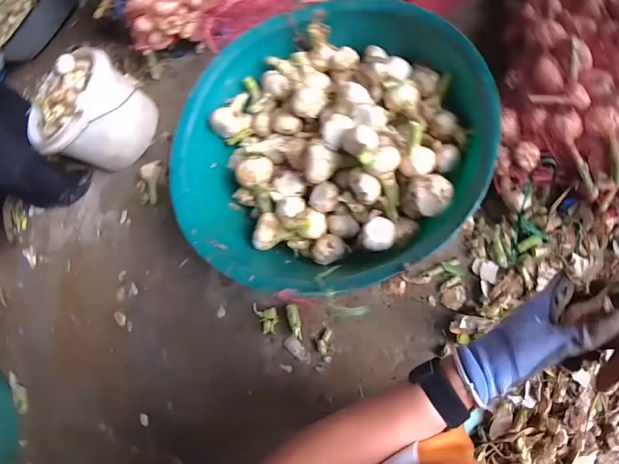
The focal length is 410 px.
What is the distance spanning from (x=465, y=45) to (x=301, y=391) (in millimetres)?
655

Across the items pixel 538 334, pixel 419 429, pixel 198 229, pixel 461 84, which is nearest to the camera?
pixel 538 334

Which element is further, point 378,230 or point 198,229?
point 198,229

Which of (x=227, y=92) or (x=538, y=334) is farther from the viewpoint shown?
(x=227, y=92)

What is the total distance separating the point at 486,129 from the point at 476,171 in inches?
2.60

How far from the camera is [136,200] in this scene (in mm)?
931

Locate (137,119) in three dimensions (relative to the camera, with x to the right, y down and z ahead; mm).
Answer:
(-423, -286, 913)

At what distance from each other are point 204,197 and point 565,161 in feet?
1.955

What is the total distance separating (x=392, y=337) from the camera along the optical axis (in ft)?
2.155

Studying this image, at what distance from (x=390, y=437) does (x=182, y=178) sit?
1.857 feet

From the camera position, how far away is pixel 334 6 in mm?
658

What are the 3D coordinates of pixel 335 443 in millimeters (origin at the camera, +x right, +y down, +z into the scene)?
(20, 172, 299)

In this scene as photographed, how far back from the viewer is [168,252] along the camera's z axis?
86.2 centimetres

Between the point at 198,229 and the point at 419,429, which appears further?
the point at 198,229

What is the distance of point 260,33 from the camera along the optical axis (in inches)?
27.50

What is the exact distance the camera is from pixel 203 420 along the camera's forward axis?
29.46 inches

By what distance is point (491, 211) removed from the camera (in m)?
0.630

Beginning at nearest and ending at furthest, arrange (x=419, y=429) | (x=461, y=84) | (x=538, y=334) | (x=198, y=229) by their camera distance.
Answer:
(x=538, y=334) < (x=419, y=429) < (x=461, y=84) < (x=198, y=229)

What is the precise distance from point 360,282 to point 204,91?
476 mm

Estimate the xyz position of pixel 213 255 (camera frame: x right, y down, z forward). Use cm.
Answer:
(-15.0, 3.4, 62.1)

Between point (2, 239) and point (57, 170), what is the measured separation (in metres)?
0.520

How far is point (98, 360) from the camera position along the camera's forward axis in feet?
2.885

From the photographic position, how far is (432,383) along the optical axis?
0.981 feet
